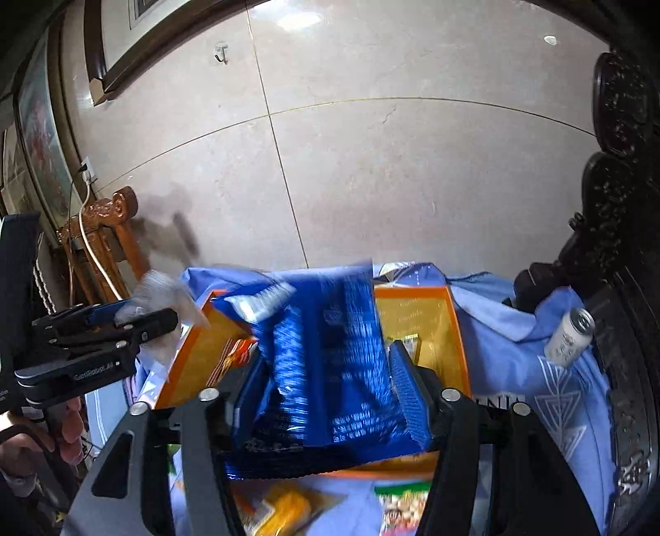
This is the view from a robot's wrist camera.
* **distance camera to the box seen at (x=416, y=313):** 33.1 cm
* **distance camera to the spot at (x=178, y=265):** 61.9 cm
* **distance camera to the spot at (x=436, y=358):** 34.1 cm
* **distance camera to the blue snack bag seen at (x=325, y=354):** 9.9 cm
* **distance camera to the spot at (x=449, y=248):** 39.5 cm
* **distance camera to the spot at (x=327, y=259):** 47.8 cm
* **relative depth the spot at (x=192, y=370) wrt the spot at (x=147, y=287):** 12.7 cm
